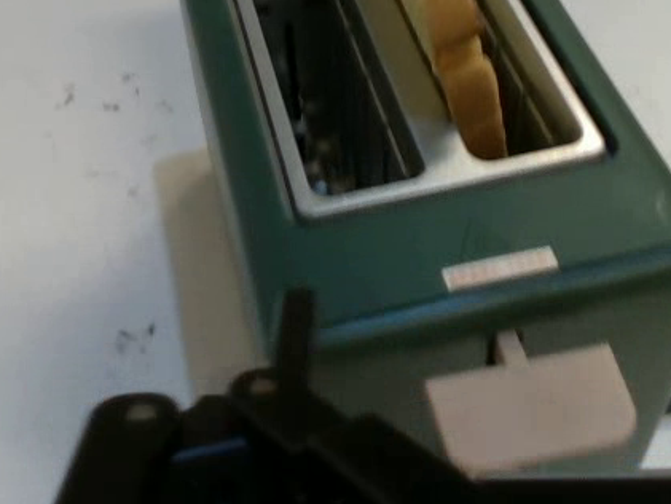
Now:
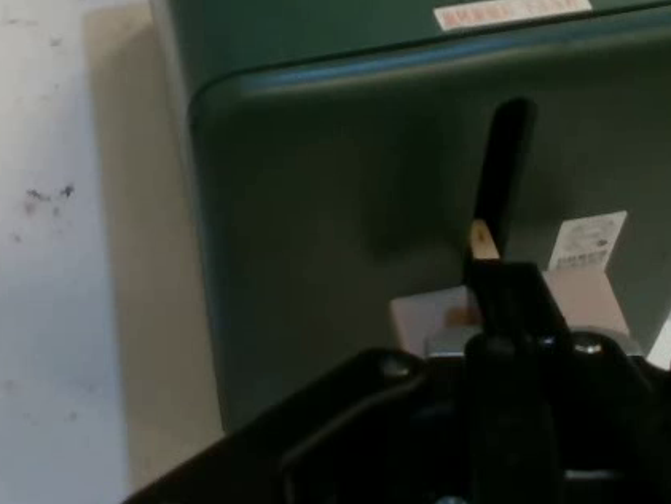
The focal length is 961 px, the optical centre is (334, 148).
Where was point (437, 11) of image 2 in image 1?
[444, 271]
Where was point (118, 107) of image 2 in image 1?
[188, 251]
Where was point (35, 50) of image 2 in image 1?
[116, 199]
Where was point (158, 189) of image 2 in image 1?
[226, 326]
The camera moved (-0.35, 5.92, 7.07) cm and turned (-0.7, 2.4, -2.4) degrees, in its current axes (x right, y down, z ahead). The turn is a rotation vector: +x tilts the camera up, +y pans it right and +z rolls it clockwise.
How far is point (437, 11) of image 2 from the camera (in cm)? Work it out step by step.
Same point in image 1: (444, 271)
Lens distortion: small
Without the rotation = (444, 271) rotated by (0.7, -2.4, 2.4) degrees = (398, 262)
Parallax in y = 262 - 11 = 251 px
Pixels from centre = 262 - 148 = 114 px
Depth = (focal length × move down - pixels from centre × move ahead) / parallax = (961 × 5.92 - 114 × 7.07) / 251 = (5689.12 - 805.98) / 251 = 4883.14 / 251 = 19.5 cm
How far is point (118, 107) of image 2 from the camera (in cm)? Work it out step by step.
Same point in image 1: (188, 251)
Lens distortion: small
Without the rotation = (188, 251) rotated by (0.7, -2.4, 2.4) degrees = (143, 233)
Parallax in y = 233 - 107 = 126 px
Pixels from centre = 233 - 148 = 85 px
Depth = (focal length × move down - pixels from centre × move ahead) / parallax = (961 × 5.92 - 85 × 7.07) / 126 = (5689.12 - 600.95) / 126 = 5088.17 / 126 = 40.4 cm
